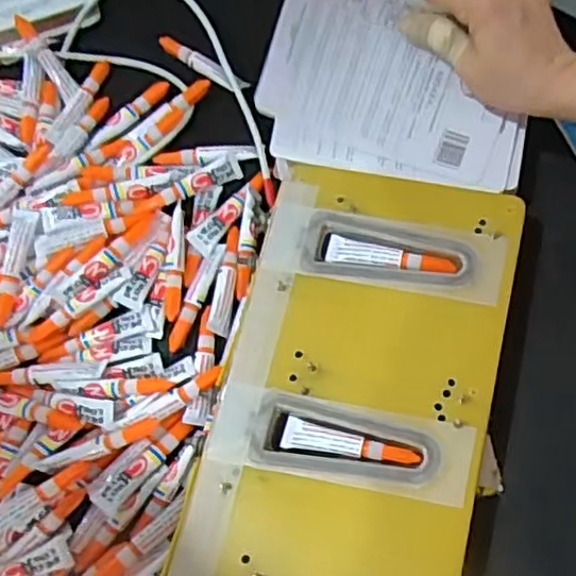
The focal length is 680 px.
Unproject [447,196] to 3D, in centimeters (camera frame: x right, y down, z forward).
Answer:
(11.0, -6.0, 46.2)

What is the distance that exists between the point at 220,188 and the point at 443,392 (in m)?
0.239

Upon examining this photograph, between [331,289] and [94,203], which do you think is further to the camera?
[94,203]

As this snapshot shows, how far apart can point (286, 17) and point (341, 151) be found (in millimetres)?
88

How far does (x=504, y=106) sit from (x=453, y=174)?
54mm

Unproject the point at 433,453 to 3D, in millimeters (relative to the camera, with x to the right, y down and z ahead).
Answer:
(87, 99, 388)

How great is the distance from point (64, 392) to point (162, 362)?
6.6 cm

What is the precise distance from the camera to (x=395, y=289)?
437mm

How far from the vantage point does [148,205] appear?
1.744 feet

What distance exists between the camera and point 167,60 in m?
0.598

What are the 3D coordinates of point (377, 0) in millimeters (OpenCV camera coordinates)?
(61, -182, 469)

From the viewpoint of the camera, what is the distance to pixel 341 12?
1.547ft

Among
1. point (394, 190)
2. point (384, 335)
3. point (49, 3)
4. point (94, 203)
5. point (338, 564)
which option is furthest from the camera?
point (49, 3)

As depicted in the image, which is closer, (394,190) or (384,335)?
(384,335)

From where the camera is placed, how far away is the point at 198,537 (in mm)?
394

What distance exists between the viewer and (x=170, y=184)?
53.4 cm

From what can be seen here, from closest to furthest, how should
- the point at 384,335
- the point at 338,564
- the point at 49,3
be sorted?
the point at 338,564 < the point at 384,335 < the point at 49,3

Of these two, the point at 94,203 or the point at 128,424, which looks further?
the point at 94,203

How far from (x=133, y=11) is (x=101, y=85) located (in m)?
0.074

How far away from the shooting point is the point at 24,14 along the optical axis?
0.634 metres

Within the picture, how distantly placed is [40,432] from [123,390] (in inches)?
2.59

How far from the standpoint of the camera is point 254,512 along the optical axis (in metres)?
0.395

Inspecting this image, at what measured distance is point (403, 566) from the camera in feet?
1.194
